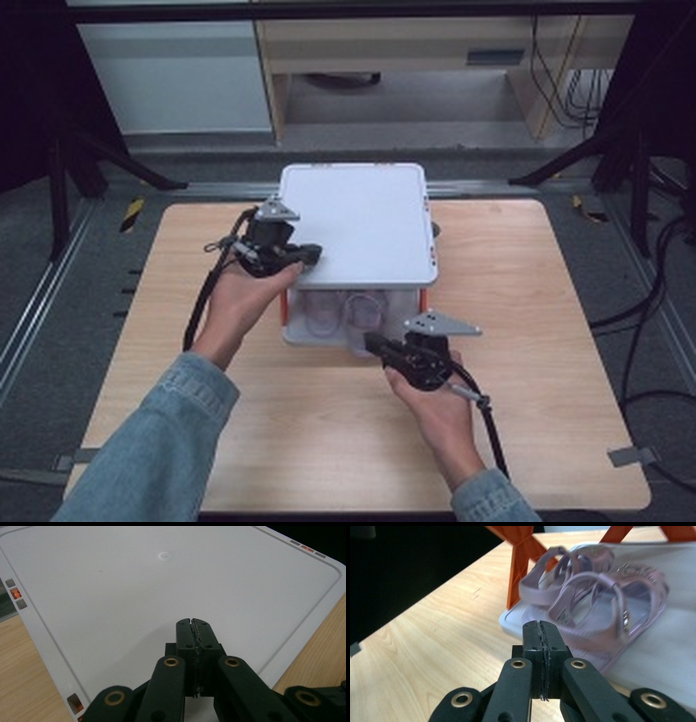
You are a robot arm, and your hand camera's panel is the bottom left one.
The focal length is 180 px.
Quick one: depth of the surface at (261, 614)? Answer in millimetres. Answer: I'd say 129 mm.
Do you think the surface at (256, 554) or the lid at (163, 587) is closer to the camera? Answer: That's the lid at (163, 587).
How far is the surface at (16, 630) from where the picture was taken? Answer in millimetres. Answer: Depth: 301 mm.
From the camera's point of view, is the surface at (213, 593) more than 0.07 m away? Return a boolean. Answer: True
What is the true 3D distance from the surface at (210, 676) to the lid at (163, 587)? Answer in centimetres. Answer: About 8.5 cm apart.
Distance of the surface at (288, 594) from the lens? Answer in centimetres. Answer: Roughly 14.2 cm.
